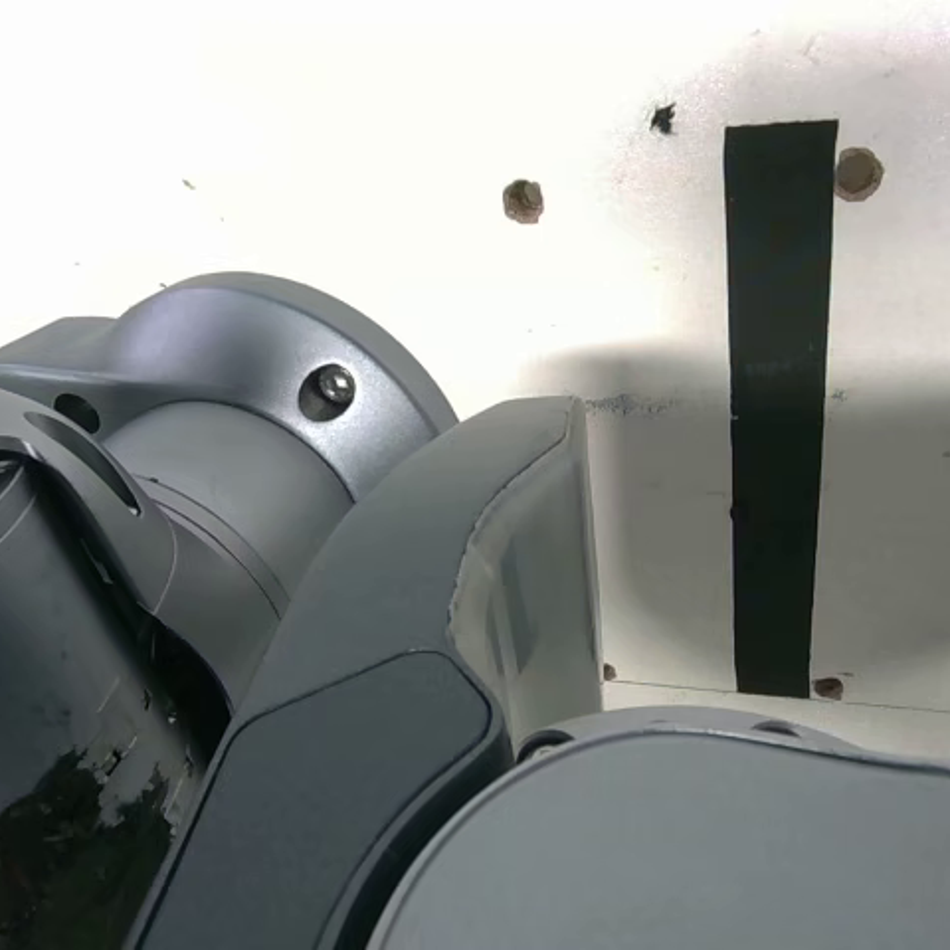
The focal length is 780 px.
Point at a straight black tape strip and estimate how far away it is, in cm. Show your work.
Location: (778, 406)
Edge pixels: (732, 406), (824, 409)
Span in pixels = sqrt((824 - 732)**2 + (409 - 406)**2) = 92 px
Actual span ~ 2.0 cm
Distance = focal length * actual span / span in pixels = 780 * 2.0 / 92 = 17.0 cm
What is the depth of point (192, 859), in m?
0.060
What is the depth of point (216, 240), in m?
0.177
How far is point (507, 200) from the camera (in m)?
0.158
